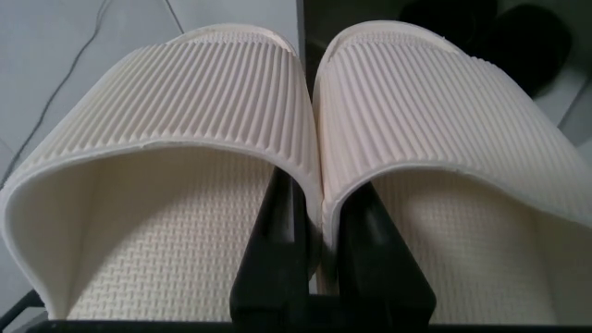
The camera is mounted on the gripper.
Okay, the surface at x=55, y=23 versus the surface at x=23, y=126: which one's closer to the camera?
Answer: the surface at x=23, y=126
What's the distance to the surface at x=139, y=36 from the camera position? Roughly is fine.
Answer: 1018 millimeters
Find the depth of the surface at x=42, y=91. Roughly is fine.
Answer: 971 millimeters
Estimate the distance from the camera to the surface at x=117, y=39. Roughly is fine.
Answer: 1026 millimeters
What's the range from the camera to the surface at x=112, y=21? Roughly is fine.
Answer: 1066 millimeters
